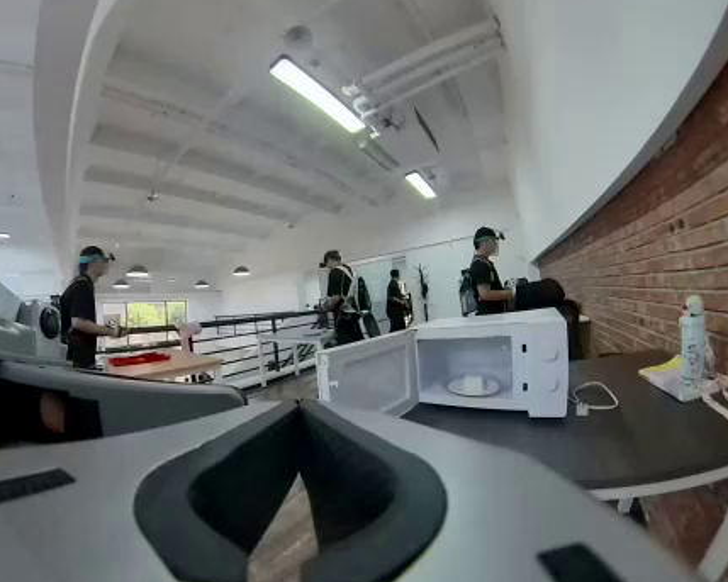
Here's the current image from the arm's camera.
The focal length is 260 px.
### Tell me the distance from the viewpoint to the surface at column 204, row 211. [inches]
Maybe 170.5 inches.

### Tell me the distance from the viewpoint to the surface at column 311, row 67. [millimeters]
Estimated at 1791 millimeters.

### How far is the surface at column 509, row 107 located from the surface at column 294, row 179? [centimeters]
About 348.1 centimeters apart.

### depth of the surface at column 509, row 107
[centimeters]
It's roughly 228.2 centimeters from the lens.

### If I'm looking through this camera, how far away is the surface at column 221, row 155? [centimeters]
I'd say 308.0 centimeters.

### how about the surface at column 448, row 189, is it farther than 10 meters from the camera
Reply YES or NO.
NO.

